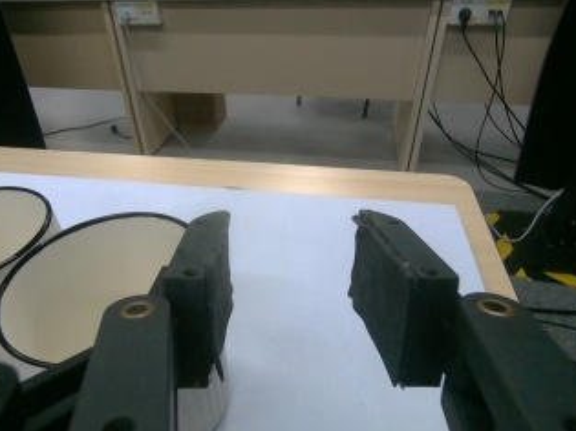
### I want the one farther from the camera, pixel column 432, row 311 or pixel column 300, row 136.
pixel column 300, row 136

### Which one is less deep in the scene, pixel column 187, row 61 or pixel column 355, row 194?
pixel column 355, row 194

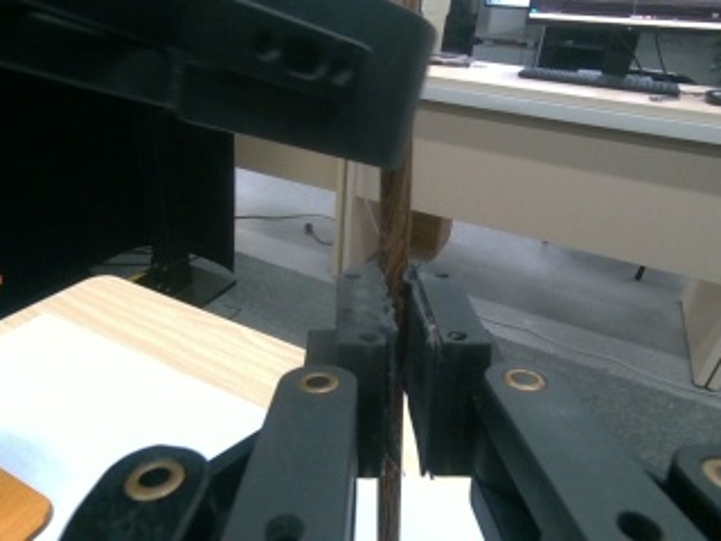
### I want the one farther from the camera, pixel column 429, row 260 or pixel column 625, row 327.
pixel column 429, row 260

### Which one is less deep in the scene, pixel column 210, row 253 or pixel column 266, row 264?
pixel column 210, row 253

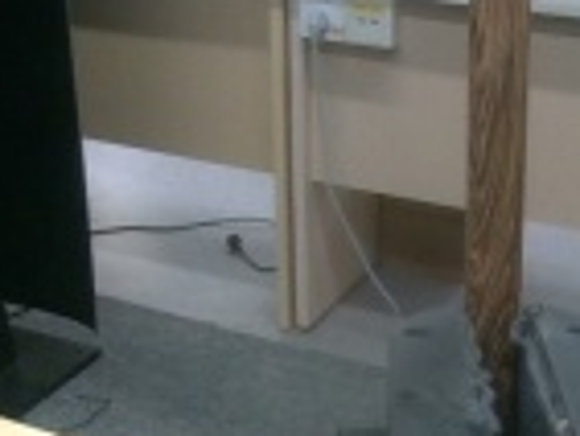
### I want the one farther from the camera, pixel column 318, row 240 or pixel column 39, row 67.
pixel column 318, row 240

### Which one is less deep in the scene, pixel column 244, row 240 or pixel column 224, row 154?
pixel column 224, row 154

